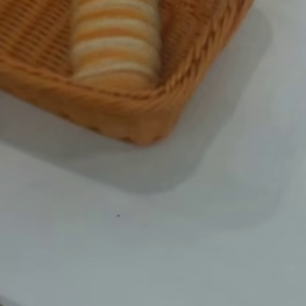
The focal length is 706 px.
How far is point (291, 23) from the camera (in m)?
0.565
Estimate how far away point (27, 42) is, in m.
0.530
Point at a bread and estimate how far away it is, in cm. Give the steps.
Location: (115, 16)
Endpoints: (72, 15), (159, 18)
Size in the image = √((159 - 72)² + (18 - 15)²) = 87 px
Physical size ≈ 6.1 cm
Depth = focal length × physical size / size in the image = 706 × 6.1 / 87 = 49.5 cm
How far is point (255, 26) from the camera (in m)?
0.562
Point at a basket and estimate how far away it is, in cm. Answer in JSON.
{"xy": [150, 111], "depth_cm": 40.4}
